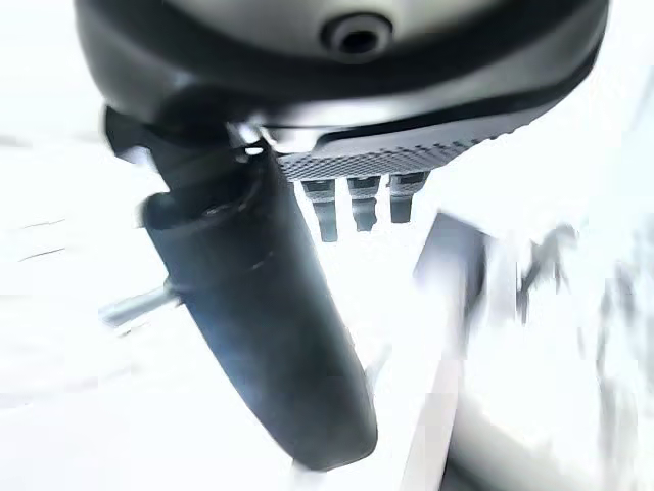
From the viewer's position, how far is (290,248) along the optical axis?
5.9cm

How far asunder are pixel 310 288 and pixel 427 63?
0.042 m

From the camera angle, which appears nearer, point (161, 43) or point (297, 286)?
point (161, 43)

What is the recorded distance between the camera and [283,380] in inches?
2.64

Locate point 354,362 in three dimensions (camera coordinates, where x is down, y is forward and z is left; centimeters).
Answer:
(2.6, 7.5, -0.7)

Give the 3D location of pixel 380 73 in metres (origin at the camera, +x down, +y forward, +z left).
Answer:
(-0.026, 0.044, -0.008)

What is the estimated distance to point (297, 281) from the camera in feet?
0.197

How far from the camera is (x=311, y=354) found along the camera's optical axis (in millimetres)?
65

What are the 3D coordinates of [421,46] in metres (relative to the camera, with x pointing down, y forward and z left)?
(-0.029, 0.043, -0.013)

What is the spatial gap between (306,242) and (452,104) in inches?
1.37

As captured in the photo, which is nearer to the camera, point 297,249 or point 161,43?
point 161,43

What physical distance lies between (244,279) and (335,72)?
0.120ft

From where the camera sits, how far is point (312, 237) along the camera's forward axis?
2.69 inches

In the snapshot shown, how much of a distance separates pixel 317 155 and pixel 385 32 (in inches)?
1.10

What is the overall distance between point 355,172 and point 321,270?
0.133ft

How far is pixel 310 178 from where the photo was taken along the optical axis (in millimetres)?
102

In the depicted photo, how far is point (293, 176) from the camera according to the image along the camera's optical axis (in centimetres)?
9.5

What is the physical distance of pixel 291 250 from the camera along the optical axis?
59 mm

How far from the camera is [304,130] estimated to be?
0.053m
